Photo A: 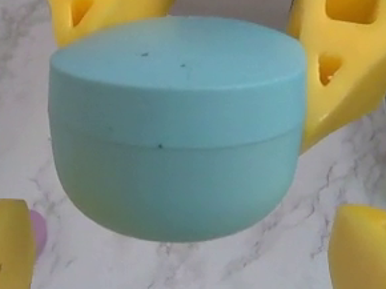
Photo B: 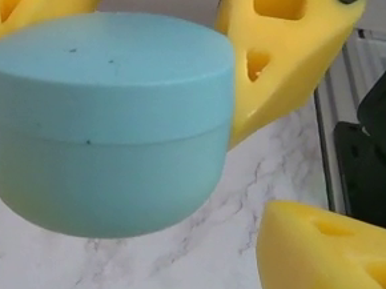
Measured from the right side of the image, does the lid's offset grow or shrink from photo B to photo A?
Shrink.
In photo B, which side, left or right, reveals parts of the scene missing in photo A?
Right.
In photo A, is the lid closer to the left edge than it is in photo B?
No.
